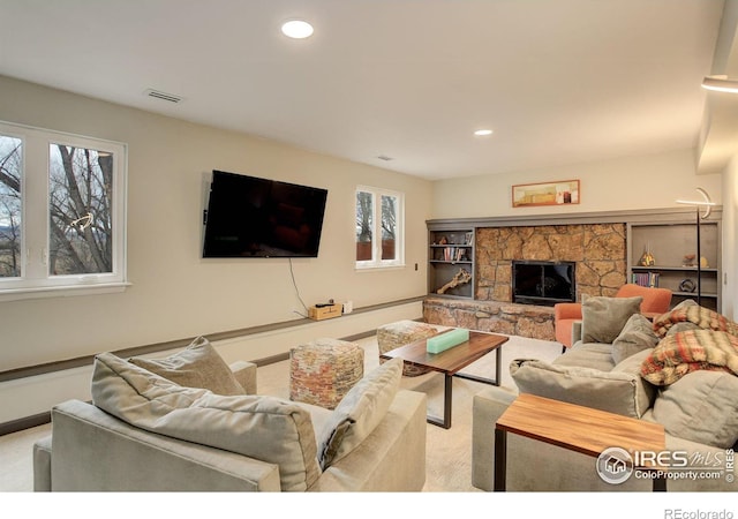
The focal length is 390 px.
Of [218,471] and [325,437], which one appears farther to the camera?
[325,437]

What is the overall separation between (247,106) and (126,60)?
0.95 metres

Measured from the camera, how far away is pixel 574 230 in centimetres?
539

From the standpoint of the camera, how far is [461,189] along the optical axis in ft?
21.0

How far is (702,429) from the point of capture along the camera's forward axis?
141 cm

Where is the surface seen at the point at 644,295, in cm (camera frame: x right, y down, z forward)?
(294, 39, 417)

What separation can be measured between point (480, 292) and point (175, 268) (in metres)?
4.42

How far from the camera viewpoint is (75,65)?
247 centimetres

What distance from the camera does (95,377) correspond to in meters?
1.36

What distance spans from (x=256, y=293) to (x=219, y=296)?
1.37ft

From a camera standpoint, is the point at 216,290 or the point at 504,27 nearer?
the point at 504,27

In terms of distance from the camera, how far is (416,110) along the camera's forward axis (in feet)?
10.8

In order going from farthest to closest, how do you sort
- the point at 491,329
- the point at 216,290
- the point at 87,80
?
the point at 491,329 → the point at 216,290 → the point at 87,80

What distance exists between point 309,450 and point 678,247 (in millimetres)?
5408

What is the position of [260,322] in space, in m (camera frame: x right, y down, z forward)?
(-1.18, 0.68, 4.24)

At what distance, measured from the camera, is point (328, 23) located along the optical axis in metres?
2.02

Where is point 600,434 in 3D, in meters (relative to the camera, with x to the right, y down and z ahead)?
(0.78, 0.59, 1.32)

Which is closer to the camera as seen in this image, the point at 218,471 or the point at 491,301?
the point at 218,471

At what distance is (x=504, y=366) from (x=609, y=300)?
1.21 m

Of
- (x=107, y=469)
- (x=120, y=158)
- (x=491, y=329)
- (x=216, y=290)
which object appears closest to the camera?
(x=107, y=469)

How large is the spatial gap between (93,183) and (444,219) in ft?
15.7

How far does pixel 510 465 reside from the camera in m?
1.74

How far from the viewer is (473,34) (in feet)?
6.94
